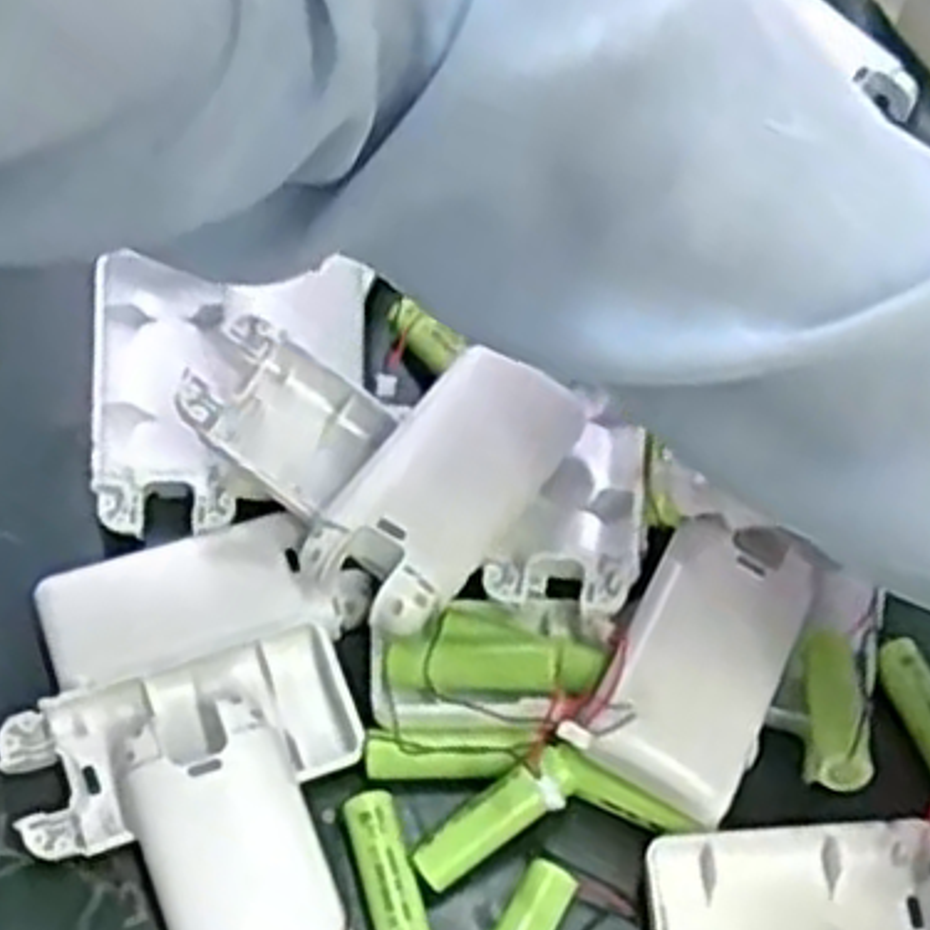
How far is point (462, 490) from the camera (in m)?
0.412
